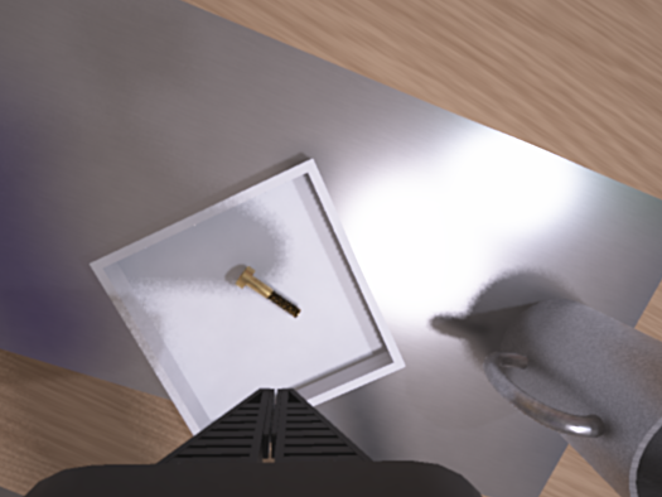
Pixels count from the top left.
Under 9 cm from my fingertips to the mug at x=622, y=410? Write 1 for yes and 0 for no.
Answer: 0
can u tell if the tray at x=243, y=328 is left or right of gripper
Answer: Left
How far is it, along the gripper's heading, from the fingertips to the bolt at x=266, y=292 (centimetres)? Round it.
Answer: Approx. 10 cm
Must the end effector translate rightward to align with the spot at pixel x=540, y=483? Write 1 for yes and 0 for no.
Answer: 1
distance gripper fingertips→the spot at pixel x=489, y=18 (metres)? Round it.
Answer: Approx. 0.25 m
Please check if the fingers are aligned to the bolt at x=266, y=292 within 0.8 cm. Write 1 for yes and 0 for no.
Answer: 0
